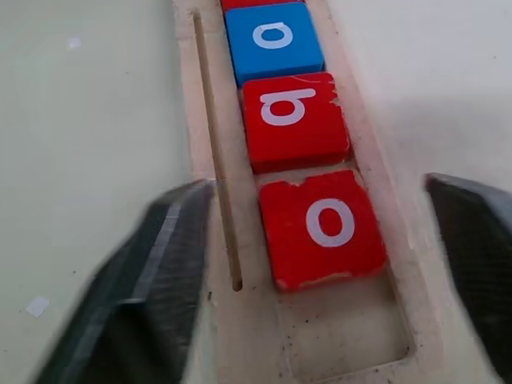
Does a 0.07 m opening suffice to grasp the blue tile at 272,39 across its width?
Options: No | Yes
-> Yes
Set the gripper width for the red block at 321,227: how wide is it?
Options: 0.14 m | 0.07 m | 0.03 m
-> 0.03 m
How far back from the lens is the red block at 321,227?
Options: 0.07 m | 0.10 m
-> 0.10 m
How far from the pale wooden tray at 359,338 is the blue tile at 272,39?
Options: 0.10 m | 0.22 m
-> 0.10 m
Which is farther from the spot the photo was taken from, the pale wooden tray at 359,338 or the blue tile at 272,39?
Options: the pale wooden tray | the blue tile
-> the blue tile
